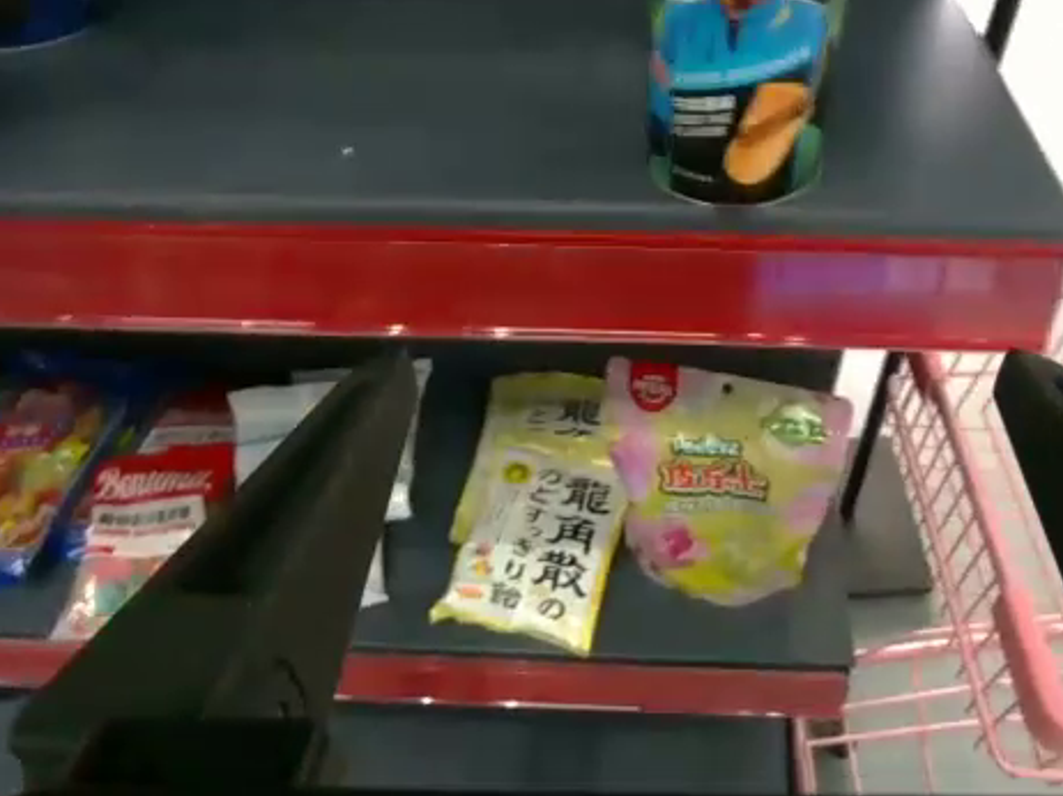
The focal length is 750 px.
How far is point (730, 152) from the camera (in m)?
0.262
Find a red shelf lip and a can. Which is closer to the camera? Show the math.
Red shelf lip: at (362, 281), depth ≈ 30.3 cm
Can: at (746, 40), depth ≈ 23.4 cm
Compare the depths: 23.4 < 30.3
Closer to the camera: can
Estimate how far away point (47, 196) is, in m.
0.299
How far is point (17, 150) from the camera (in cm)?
32.3
